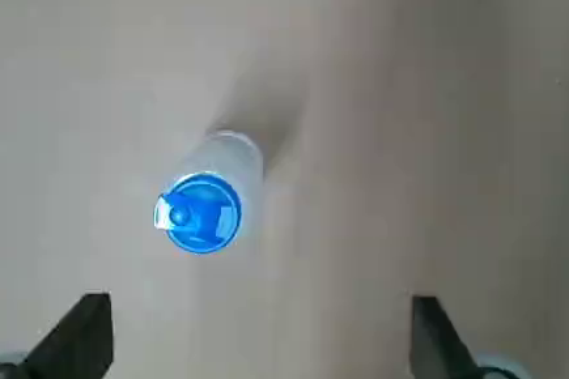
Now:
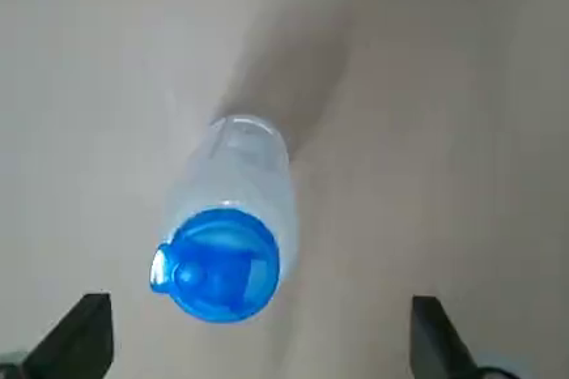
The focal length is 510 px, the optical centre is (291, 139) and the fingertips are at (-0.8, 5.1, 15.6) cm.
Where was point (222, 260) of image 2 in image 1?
[202, 206]
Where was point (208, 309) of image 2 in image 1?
[192, 240]
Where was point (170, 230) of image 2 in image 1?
[169, 187]
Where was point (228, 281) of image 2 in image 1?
[205, 221]
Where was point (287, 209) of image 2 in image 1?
[258, 199]
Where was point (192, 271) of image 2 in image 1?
[182, 213]
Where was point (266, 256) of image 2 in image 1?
[231, 205]
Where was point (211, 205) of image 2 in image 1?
[196, 172]
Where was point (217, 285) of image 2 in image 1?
[198, 223]
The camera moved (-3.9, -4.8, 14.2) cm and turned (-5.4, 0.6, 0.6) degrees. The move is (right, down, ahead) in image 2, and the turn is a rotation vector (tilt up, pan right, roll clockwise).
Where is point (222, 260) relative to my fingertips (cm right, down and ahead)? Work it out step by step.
Same point in image 1: (202, 206)
Lens distortion: small
Without the rotation = (202, 206) rotated by (5.4, -0.6, -0.6) degrees = (198, 159)
Shift in y = 159 - 260 = -101 px
Pixels from centre = 159 - 139 = 20 px
Depth = (focal length × move down - pixels from centre × move ahead) / shift = (510 × (-4.8) - 20 × 14.2) / (-101) = (-2448 - 284) / (-101) = -2732 / (-101) = 27.0 cm
Right of the camera = (x - centre x) × depth / focal length = (222 - 291) × 27.0 / 510 = -3.7 cm
Down from the camera = (y - centre y) × depth / focal length = (260 - 139) × 27.0 / 510 = 6.4 cm
Offset = (right, down, depth) - fingertips = (-3.7, 6.4, 27.0) - (-0.8, 5.1, 15.6) = (-2.9, 1.3, 11.4) cm
Between the fingers? no
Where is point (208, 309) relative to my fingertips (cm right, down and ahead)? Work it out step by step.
Same point in image 1: (192, 240)
Lens distortion: small
Without the rotation = (192, 240) rotated by (5.4, -0.6, -0.6) degrees = (189, 192)
Shift in y = 192 - 309 = -117 px
Pixels from centre = 192 - 139 = 53 px
Depth = (focal length × move down - pixels from centre × move ahead) / shift = (510 × (-4.8) - 53 × 14.2) / (-117) = (-2448 - 752.6) / (-117) = -3200.6 / (-117) = 27.4 cm
Right of the camera = (x - centre x) × depth / focal length = (208 - 291) × 27.4 / 510 = -4.5 cm
Down from the camera = (y - centre y) × depth / focal length = (309 - 139) × 27.4 / 510 = 9.1 cm
Offset = (right, down, depth) - fingertips = (-4.5, 9.1, 27.4) - (-0.8, 5.1, 15.6) = (-3.7, 4.0, 11.8) cm
Between the fingers? no
